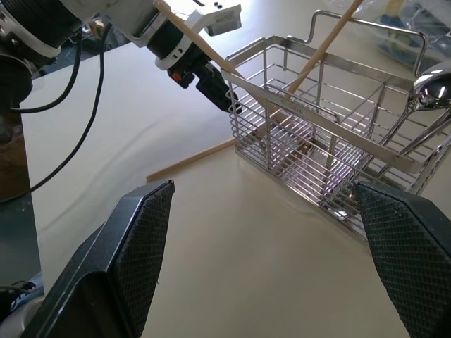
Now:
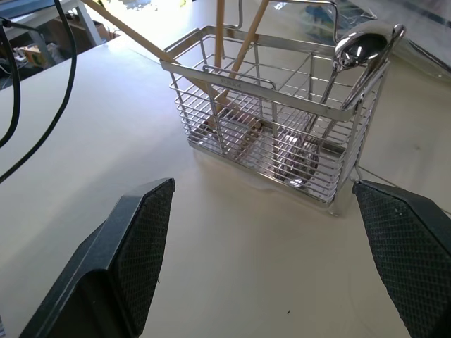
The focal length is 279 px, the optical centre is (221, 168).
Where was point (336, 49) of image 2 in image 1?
[415, 84]
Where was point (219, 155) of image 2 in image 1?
[263, 169]
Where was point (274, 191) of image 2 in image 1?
[314, 217]
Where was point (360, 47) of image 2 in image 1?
[444, 87]
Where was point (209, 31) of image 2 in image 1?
[275, 41]
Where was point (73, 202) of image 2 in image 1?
[116, 190]
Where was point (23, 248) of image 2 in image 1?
[67, 226]
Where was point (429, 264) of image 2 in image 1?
on the gripper
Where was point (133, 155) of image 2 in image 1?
[178, 152]
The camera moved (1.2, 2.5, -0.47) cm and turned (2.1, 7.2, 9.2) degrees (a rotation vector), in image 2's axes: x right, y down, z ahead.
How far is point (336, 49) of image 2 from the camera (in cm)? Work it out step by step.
Same point in image 1: (415, 84)
Lens distortion: small
With the camera's turn undone = (415, 84) rotated by (-2.1, -7.2, -9.2) degrees = (352, 76)
Shift in y = 76 - 49 = 27 px
Pixels from centre = 76 - 168 = -92 px
Depth = (focal length * move down - pixels from centre * move ahead) / shift = (279 * 2.5 - (-92) * (-0.47)) / 27 = (697.5 - 43.24) / 27 = 654.26 / 27 = 24.2 cm
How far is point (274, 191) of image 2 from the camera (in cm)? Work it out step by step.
Same point in image 1: (314, 217)
Lens distortion: small
With the camera's turn undone = (314, 217) rotated by (-2.1, -7.2, -9.2) degrees = (284, 213)
Shift in y = 213 - 191 = 22 px
Pixels from centre = 213 - 168 = 45 px
Depth = (focal length * move down - pixels from centre * move ahead) / shift = (279 * 2.5 - 45 * (-0.47)) / 22 = (697.5 - (-21.15)) / 22 = 718.65 / 22 = 32.7 cm
